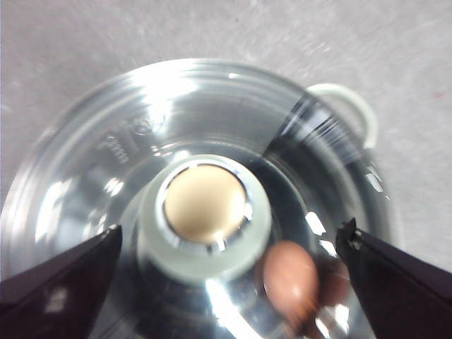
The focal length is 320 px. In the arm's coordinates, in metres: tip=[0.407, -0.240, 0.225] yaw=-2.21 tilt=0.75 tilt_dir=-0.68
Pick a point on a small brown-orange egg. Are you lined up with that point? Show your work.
Small brown-orange egg: at (291, 277)
Going straight down, the gripper lands at: (229, 244)
Gap right in the picture ≈ 0.051 m
Gap up in the picture ≈ -0.008 m
Picture right, in the arm's axes = (cos(yaw), sin(yaw)) = (cos(-2.21), sin(-2.21)) = (-0.597, -0.803)
Picture up, in the arm's axes = (-sin(yaw), cos(yaw)) = (0.803, -0.597)
Move = gap right × picture right + gap up × picture up = 0.051 × (-0.597, -0.803) + (-0.008) × (0.803, -0.597) = (-0.037, -0.036) m
Target = tip + move = (0.407, -0.240) + (-0.037, -0.036) = (0.370, -0.276) m
Distance to move = √((-0.037)² + (-0.036)²) = 0.052 m
Lined up (within 0.02 m)? 0.052 ≥ 0.02, so no
